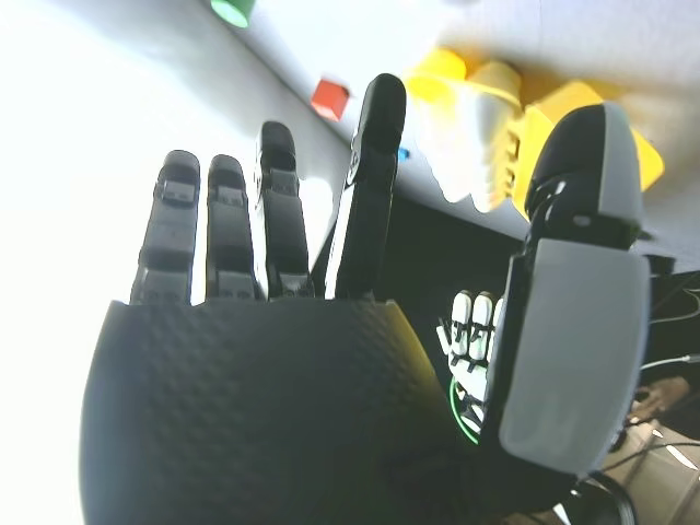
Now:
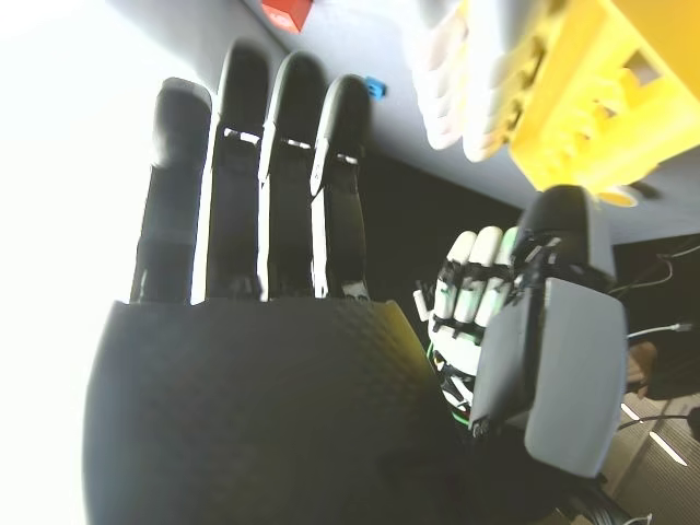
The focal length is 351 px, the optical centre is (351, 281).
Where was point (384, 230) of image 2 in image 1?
[408, 270]
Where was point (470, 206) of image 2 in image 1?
[489, 247]
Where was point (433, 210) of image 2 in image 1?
[454, 251]
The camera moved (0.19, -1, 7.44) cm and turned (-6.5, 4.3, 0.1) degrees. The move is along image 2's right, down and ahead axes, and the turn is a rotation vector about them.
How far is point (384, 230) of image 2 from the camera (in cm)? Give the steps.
Match in image 1: (408, 270)
Lens distortion: small
With the camera's turn undone = (408, 270) rotated by (6.5, -4.3, -0.1) degrees = (382, 230)
Shift in x = 382 - 384 = -2 px, too small to triangulate
Depth by eye: about 81.2 cm
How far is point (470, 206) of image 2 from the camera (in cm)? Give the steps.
Match in image 1: (489, 247)
Lens distortion: small
With the camera's turn undone = (489, 247) rotated by (6.5, -4.3, -0.1) degrees = (461, 207)
Shift in x = 461 - 470 = -9 px, too small to triangulate
Depth by eye: about 81.2 cm
